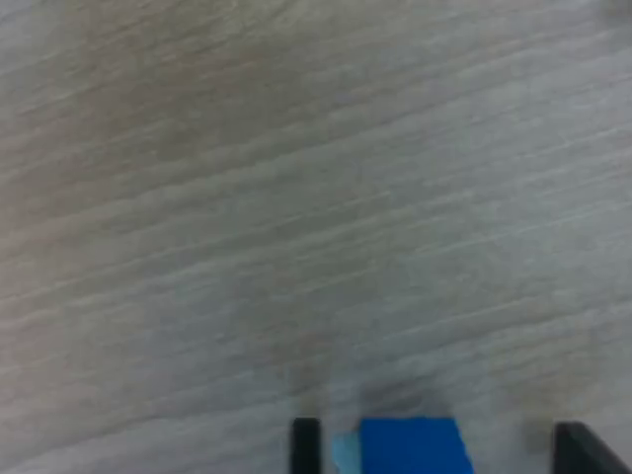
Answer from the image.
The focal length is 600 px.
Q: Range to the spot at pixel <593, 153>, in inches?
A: 5.7 inches
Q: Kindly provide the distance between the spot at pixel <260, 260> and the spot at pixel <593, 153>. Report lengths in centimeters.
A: 8.5 centimeters
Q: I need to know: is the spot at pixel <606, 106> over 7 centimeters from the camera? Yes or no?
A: yes
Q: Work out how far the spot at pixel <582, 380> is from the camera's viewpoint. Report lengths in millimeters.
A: 158 millimeters
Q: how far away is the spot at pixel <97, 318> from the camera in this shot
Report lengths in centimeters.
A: 15.8 centimeters
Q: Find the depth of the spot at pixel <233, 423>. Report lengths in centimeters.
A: 16.4 centimeters
